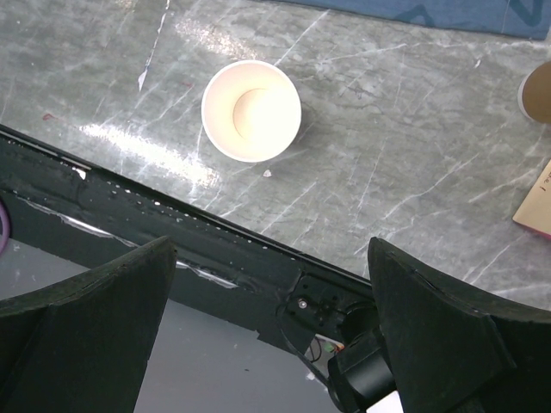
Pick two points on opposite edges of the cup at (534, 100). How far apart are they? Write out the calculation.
Real span ≈ 5.0 cm
Edge pixels: (534, 70), (534, 119)
Apparent span = 119 - 70 = 49 px
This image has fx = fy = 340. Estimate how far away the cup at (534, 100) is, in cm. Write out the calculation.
Depth = focal length * real span / apparent span = 340 * 5.0 / 49 = 34.7 cm
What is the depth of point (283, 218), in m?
0.414
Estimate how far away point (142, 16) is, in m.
0.370
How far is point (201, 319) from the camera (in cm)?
44.2
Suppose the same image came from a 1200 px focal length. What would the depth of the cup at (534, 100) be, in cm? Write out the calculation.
Depth = focal length * real span / apparent span = 1200 * 5.0 / 49 = 122.4 cm
